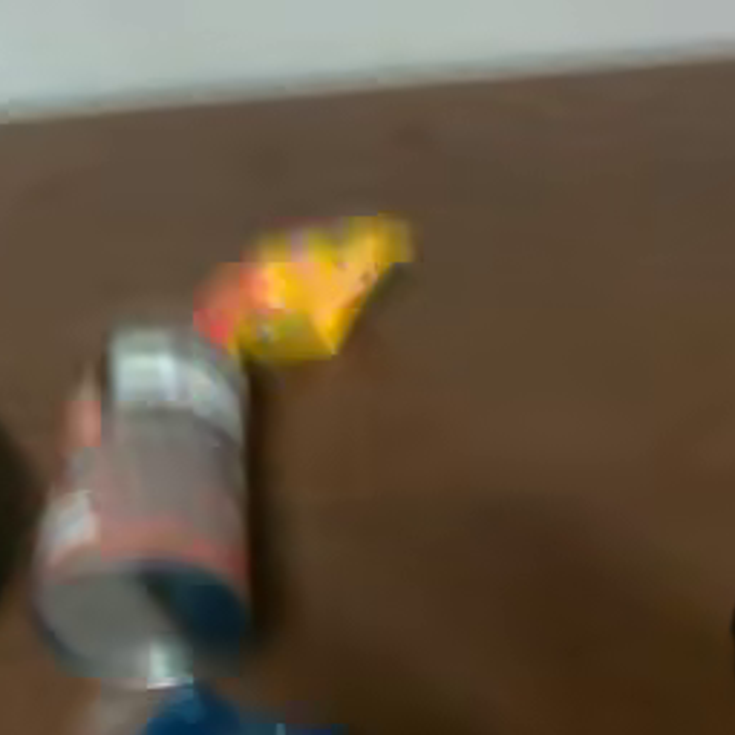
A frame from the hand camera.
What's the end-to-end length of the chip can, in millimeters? 118 millimeters
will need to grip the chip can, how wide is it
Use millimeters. 60 millimeters
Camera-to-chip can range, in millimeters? 263 millimeters
